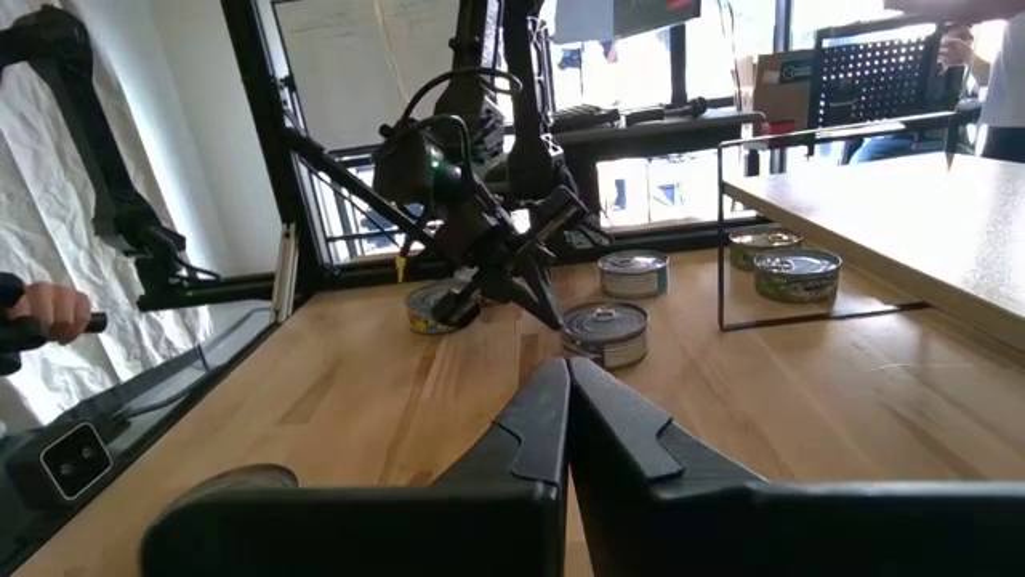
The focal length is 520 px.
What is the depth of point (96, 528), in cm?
35.3
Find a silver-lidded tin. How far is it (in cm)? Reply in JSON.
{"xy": [602, 326], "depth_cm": 49.5}
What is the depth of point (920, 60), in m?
2.044
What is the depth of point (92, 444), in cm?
38.4
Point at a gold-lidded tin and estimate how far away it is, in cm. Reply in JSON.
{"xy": [756, 239], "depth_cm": 65.3}
